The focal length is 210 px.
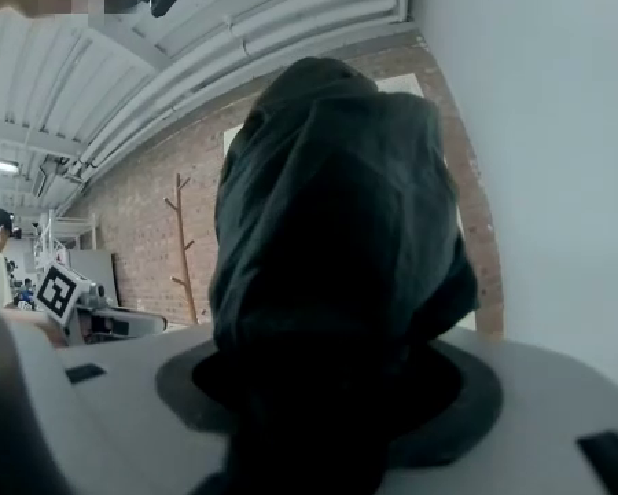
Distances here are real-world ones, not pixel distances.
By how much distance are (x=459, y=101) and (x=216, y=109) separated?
173.3cm

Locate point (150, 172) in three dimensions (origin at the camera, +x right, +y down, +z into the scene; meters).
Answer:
(-1.545, -0.659, 1.645)

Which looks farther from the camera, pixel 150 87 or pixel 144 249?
pixel 144 249

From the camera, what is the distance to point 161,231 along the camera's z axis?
1.61 m

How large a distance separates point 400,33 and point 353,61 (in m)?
0.42

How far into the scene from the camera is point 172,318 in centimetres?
163.6

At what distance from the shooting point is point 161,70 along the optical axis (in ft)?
3.63

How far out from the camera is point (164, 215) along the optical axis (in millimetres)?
1587

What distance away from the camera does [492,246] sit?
877mm

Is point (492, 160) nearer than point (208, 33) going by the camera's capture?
Yes

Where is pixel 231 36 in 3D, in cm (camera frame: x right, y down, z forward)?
(-49.1, -120.7, 80.0)

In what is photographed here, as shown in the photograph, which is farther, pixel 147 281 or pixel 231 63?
pixel 147 281

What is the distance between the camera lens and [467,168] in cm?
87.5

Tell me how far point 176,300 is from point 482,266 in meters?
2.17

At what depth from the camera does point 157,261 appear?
65.06 inches

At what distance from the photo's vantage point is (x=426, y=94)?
88.7 cm

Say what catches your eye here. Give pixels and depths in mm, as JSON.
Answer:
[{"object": "umbrella", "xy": [338, 246], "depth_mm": 67}]

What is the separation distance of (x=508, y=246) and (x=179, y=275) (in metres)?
2.17
